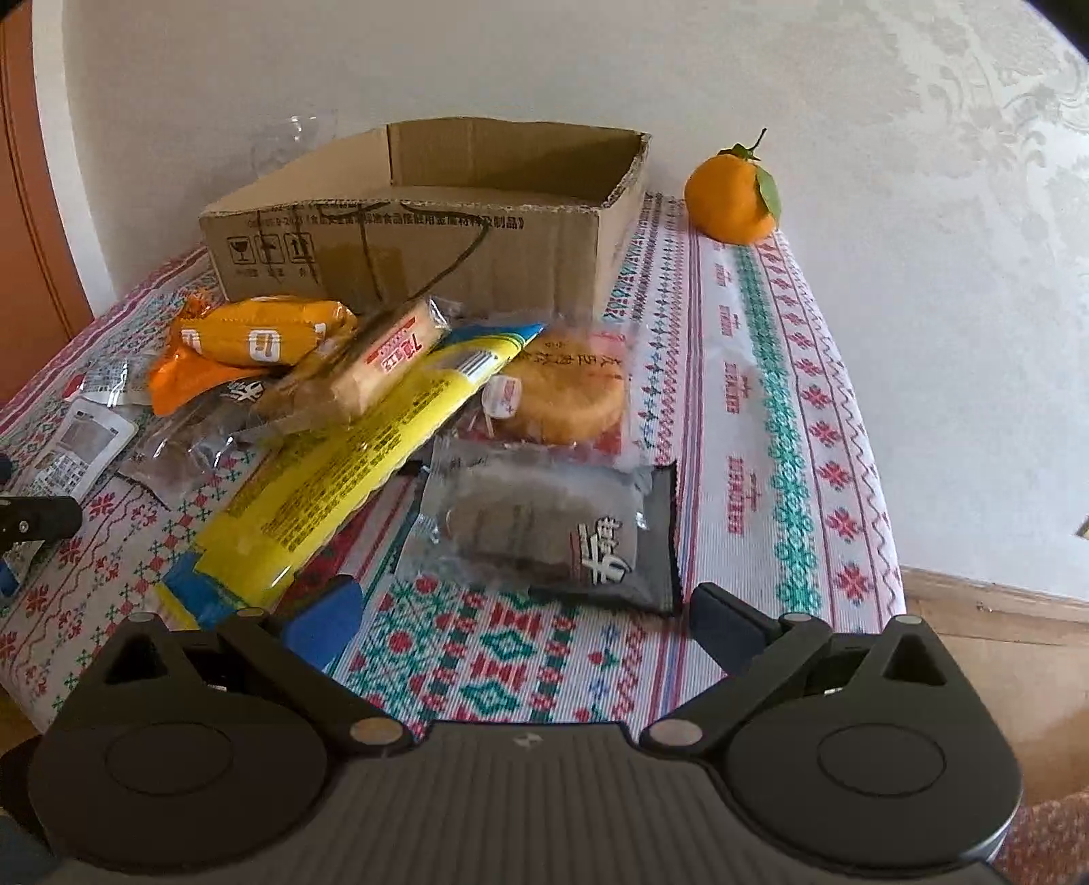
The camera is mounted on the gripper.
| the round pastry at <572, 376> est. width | 4.2 cm. |
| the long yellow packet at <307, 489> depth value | 14.7 cm. |
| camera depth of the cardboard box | 20.5 cm. |
